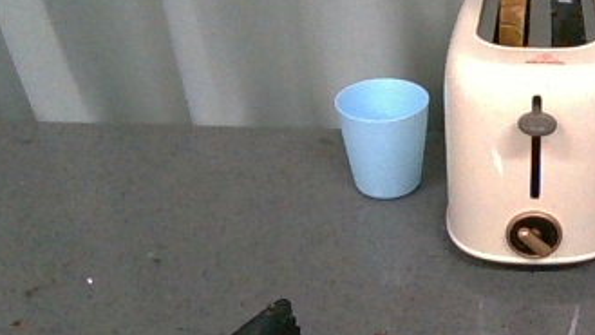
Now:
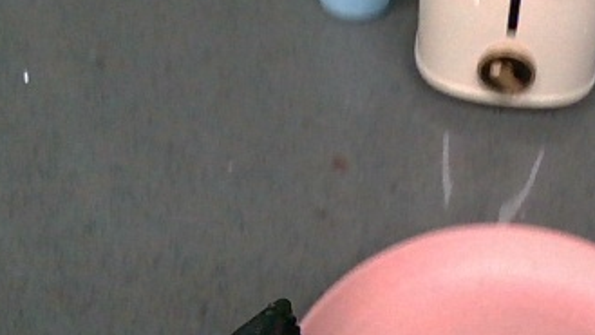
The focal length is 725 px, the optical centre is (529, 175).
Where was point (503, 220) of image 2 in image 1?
out of view
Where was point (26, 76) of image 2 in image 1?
[90, 281]
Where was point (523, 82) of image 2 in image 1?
[551, 244]
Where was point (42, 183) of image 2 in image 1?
out of view
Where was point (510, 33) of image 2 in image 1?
[534, 199]
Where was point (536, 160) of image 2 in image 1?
[572, 316]
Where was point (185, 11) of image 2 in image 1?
[233, 207]
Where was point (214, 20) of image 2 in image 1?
[260, 213]
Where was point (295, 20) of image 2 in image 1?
[334, 206]
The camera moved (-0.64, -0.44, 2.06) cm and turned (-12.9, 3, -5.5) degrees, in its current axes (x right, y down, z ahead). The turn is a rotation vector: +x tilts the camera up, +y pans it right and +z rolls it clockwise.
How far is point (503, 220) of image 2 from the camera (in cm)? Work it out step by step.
Same point in image 1: out of view, so can't triangulate
Depth: about 45.7 cm
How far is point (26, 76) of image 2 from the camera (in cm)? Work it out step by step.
Same point in image 1: (90, 281)
Lens distortion: too large to triangulate
Depth: about 48.4 cm
